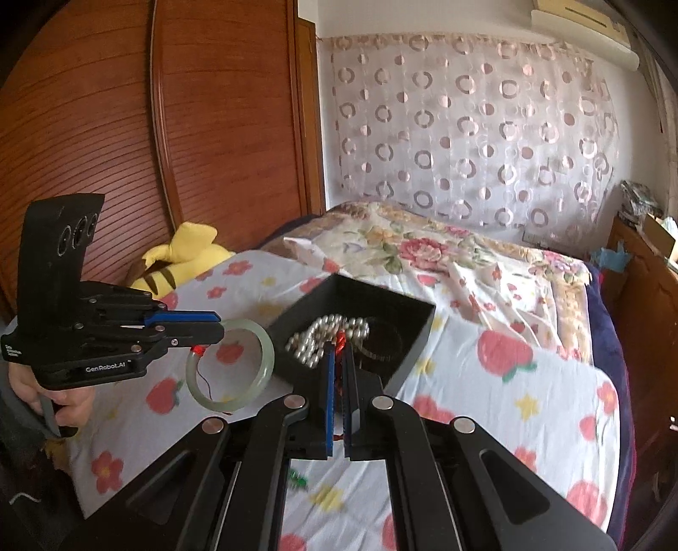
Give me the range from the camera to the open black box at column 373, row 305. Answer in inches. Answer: 11.3 inches
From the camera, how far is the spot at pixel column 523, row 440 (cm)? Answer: 16.3 centimetres
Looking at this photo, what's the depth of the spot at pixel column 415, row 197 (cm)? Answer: 191.6 centimetres
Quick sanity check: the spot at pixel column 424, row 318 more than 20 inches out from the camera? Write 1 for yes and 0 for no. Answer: 0
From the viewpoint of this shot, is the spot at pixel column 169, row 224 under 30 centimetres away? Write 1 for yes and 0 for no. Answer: 0
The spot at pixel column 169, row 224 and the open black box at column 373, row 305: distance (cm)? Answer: 83.4 centimetres
